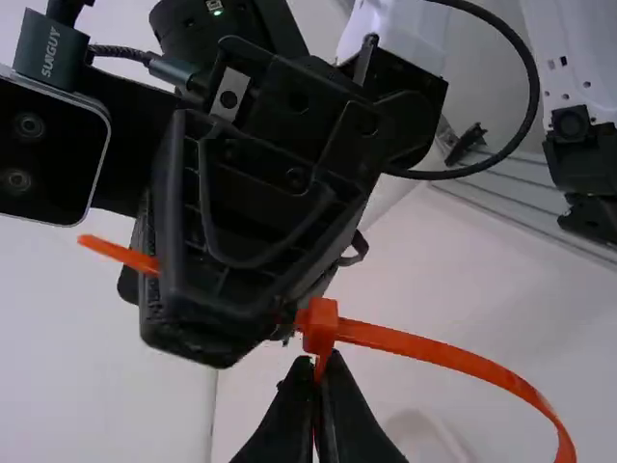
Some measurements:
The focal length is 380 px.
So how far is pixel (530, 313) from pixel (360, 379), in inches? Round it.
approx. 10 inches
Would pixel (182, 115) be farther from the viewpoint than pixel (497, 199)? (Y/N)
N
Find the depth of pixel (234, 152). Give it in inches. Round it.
approx. 4 inches
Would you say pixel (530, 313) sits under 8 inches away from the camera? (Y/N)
N
